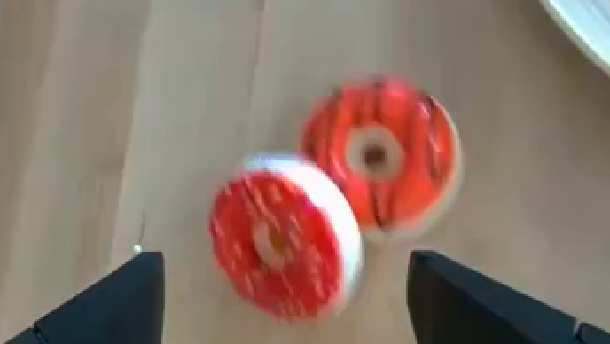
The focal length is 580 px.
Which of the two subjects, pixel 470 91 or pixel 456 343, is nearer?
pixel 456 343

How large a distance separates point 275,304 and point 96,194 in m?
0.086

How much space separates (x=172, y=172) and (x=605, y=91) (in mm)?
139

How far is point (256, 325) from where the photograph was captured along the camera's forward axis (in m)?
0.186

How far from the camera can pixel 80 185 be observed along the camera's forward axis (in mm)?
211

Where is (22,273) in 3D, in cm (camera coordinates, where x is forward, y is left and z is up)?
(20.9, 10.8, -3.9)

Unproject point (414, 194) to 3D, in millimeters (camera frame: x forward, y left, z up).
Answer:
(166, -30, -6)

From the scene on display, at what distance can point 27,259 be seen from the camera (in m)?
0.209

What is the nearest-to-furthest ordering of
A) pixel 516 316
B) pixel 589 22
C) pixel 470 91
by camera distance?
pixel 516 316 < pixel 589 22 < pixel 470 91

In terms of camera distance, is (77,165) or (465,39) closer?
(465,39)

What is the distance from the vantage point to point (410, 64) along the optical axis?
19.2 cm

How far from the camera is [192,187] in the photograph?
201 mm

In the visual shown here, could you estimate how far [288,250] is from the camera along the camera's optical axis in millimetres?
159

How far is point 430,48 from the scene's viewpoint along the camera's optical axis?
0.630 ft

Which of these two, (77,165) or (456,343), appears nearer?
(456,343)

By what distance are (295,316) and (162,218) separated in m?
0.065

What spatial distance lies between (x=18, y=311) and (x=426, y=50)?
0.174m

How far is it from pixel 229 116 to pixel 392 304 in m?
0.084

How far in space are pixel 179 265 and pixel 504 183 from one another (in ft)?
0.353

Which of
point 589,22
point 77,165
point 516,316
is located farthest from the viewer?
point 77,165

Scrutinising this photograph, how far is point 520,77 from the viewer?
18.4cm

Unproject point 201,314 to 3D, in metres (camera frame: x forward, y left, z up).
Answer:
(0.190, 0.035, -0.048)

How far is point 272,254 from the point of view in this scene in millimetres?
162
